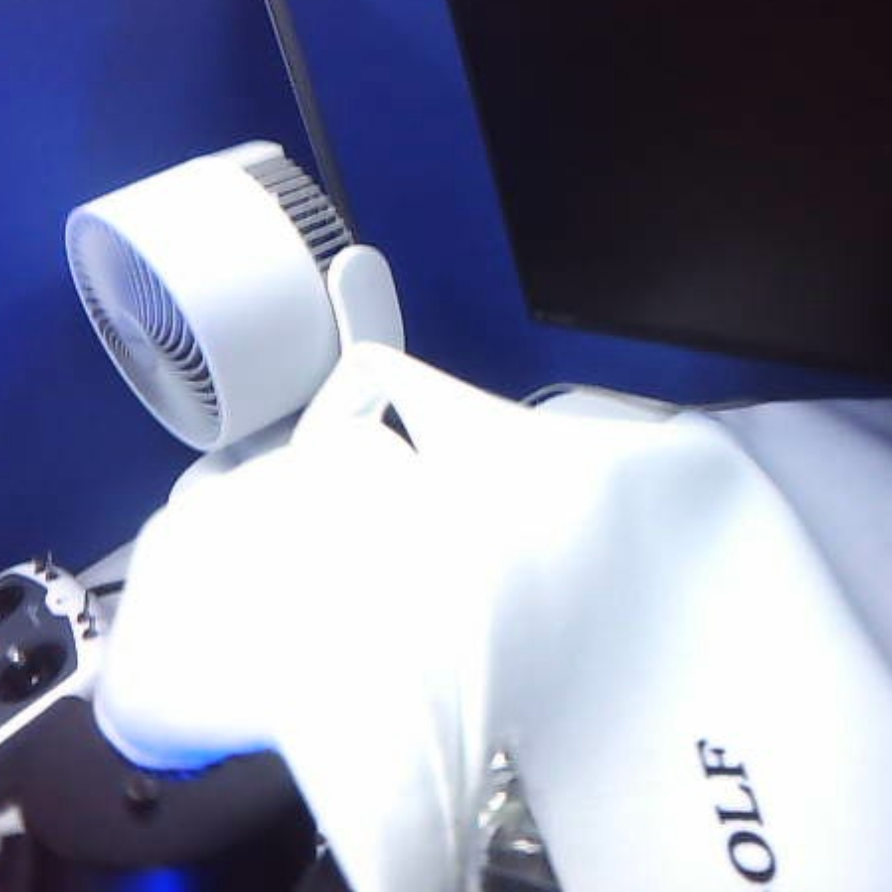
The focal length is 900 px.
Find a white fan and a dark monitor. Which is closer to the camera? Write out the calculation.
White fan: at (197, 265), depth ≈ 63.7 cm
Dark monitor: at (865, 155), depth ≈ 38.7 cm
Compare the depths: 38.7 < 63.7
Closer: dark monitor
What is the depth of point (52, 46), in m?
0.768
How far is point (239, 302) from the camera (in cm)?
64.6
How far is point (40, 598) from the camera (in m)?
0.667
